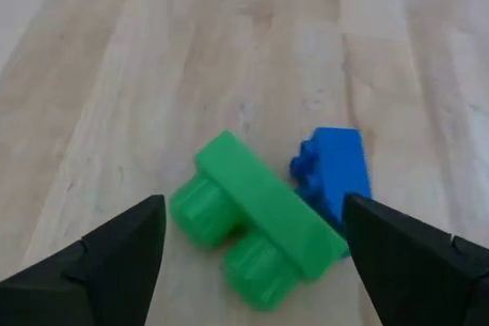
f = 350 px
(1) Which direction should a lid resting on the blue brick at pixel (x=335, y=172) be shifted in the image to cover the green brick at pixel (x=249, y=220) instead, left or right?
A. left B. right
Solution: A
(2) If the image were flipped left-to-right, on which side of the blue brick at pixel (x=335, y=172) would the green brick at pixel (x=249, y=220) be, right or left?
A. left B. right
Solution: B
